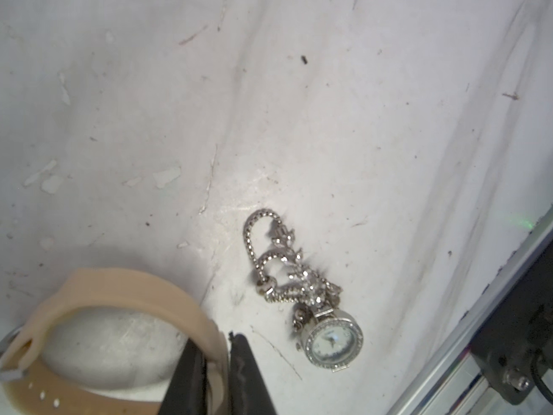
The depth of the spot at <26, 260> is 79 millimeters.
In terms of distance to the camera, between the spot at <167, 404> and the spot at <358, 321> the larger belongs to the spot at <358, 321>.
From the camera, the spot at <218, 272> is more distant than the spot at <43, 249> by 33 millimeters.
The spot at <127, 358> lies at roughly 104 millimeters from the camera.
In this image, the depth of the spot at <495, 332> is roughly 215 millimeters.
